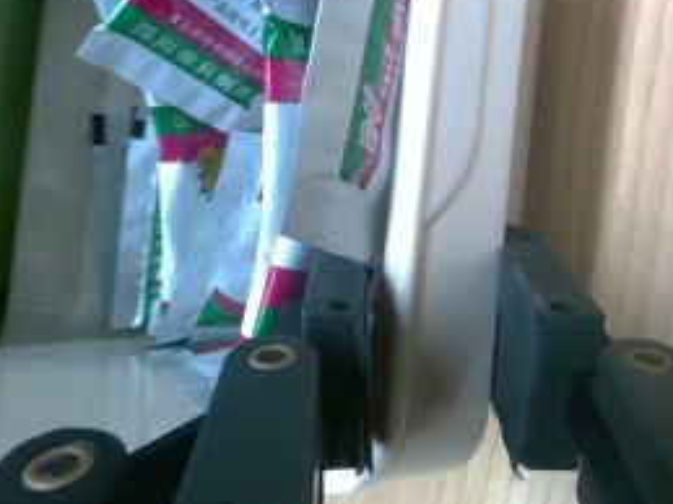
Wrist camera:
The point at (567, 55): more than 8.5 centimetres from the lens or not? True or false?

True.

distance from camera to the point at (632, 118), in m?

Approx. 0.117 metres.

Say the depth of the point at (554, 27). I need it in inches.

Approx. 5.6 inches.

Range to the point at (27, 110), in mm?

Approx. 170 millimetres.

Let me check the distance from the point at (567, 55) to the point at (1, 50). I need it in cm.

Approx. 15.2 centimetres.

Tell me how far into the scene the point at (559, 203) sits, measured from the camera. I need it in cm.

Approx. 13.4 centimetres.

